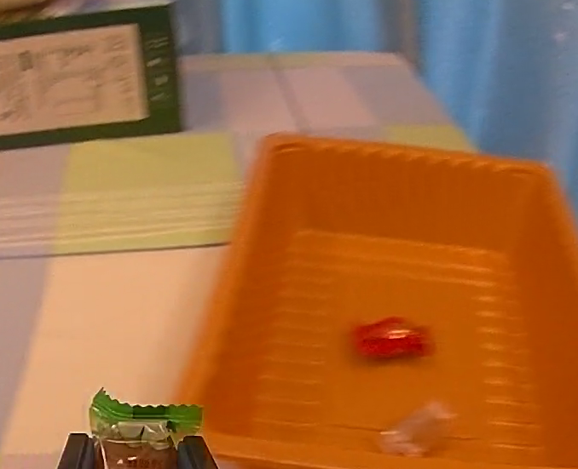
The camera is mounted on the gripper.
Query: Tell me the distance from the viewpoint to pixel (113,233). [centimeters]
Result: 46.6 cm
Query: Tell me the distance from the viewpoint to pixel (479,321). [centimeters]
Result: 40.4 cm
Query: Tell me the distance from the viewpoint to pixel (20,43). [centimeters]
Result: 52.1 cm
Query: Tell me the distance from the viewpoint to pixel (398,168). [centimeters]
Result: 45.0 cm
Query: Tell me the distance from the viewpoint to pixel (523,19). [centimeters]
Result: 81.5 cm
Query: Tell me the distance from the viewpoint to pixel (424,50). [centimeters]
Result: 82.9 cm
